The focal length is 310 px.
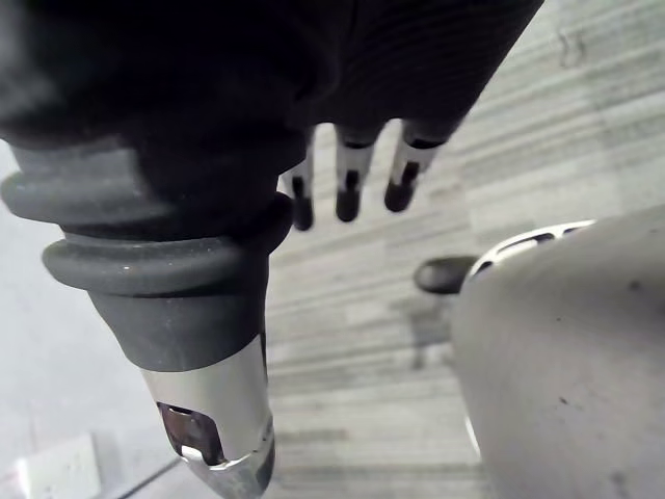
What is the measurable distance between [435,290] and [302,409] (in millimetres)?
364

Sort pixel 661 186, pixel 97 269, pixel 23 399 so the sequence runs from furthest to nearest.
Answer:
pixel 661 186 > pixel 23 399 > pixel 97 269

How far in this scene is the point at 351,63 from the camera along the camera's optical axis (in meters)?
0.074

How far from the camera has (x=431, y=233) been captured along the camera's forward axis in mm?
564

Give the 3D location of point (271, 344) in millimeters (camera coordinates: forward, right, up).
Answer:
(679, -112, -179)

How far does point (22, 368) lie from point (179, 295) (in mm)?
489

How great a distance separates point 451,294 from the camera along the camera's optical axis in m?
0.551

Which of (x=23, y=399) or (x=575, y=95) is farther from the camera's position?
(x=575, y=95)

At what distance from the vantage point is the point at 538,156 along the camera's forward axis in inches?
20.11

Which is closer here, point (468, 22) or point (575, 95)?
point (468, 22)

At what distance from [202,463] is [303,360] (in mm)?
572

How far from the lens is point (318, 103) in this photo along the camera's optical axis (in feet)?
0.257

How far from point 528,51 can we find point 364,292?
495 millimetres

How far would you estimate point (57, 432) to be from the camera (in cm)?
40.2

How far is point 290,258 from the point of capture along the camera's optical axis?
2.180 ft

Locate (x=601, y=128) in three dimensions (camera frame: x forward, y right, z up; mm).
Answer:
(484, 433, 208)

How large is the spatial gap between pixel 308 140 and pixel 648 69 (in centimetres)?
68.1

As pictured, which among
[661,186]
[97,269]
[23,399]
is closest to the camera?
[97,269]

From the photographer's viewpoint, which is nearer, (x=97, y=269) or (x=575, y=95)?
(x=97, y=269)

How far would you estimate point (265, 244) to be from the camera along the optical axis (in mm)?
70

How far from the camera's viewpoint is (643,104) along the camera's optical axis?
1.530 ft

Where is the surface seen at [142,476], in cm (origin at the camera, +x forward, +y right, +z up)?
(48.5, -28.0, -33.3)

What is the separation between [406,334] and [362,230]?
0.695 ft
